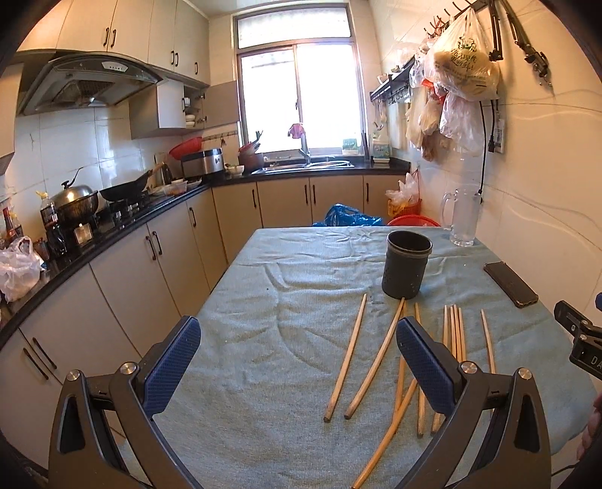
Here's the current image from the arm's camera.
**For the log: distance between the surface at <485, 286> and the surface at <242, 350>?**
around 487 mm

**what's the real distance the surface at <204, 71> to the surface at <291, 248>**
around 2054 mm

**The surface at <242, 350> is how far from the camera?**
around 303 mm

**I'm trying to figure out how much farther back the surface at <289, 220> is than the surface at <485, 286>. Any idea?**
around 1283 mm

